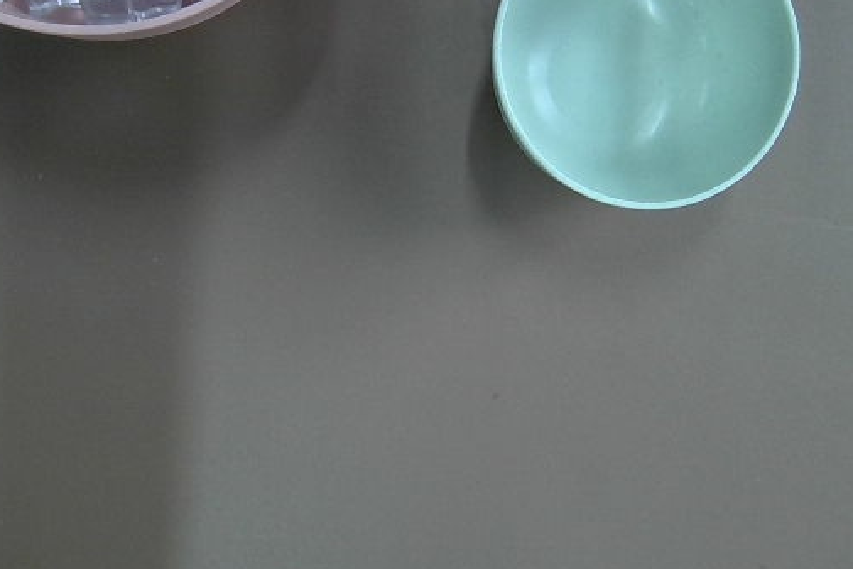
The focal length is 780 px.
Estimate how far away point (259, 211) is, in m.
0.378
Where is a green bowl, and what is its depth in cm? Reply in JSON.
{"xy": [646, 34], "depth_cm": 38.3}
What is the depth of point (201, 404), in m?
0.376
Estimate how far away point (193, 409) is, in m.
0.376
